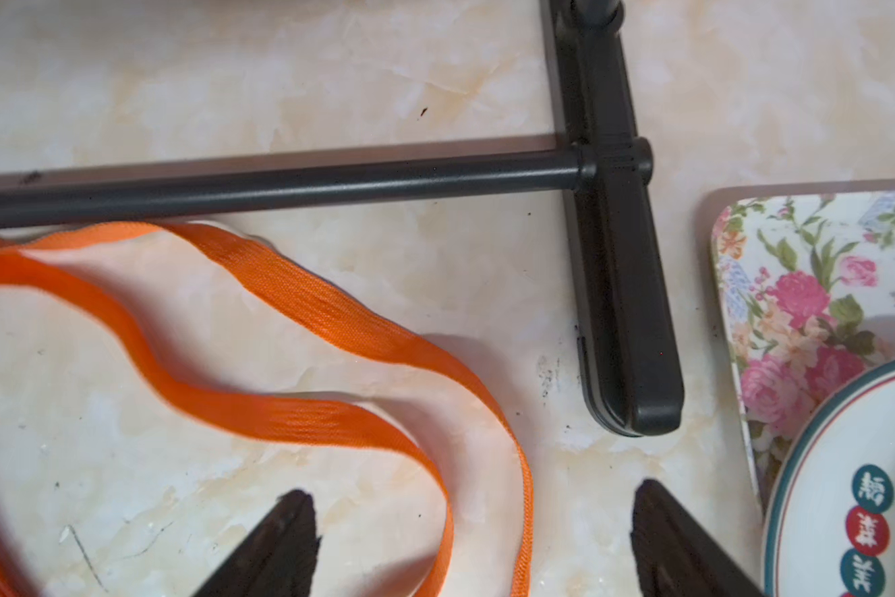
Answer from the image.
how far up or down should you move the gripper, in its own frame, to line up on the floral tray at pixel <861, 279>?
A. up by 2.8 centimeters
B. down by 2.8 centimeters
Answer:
B. down by 2.8 centimeters
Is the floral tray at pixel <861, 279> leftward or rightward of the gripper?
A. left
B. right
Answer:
B. right
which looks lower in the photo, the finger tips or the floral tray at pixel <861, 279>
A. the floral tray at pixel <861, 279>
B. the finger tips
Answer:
B. the finger tips
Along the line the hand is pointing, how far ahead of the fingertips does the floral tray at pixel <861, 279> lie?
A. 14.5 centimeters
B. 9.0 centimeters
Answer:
A. 14.5 centimeters
